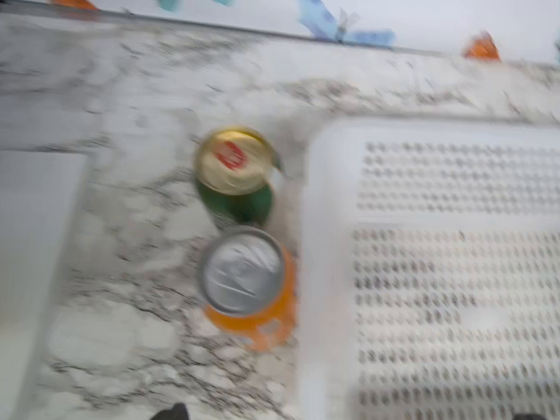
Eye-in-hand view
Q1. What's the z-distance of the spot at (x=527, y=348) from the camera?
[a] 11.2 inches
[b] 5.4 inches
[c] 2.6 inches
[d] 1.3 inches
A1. a

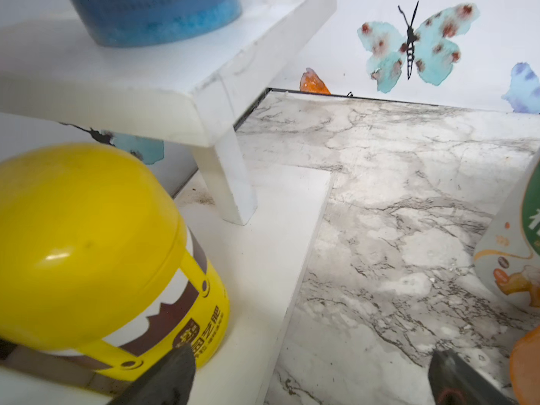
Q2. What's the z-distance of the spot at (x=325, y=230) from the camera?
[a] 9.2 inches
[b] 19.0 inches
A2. a

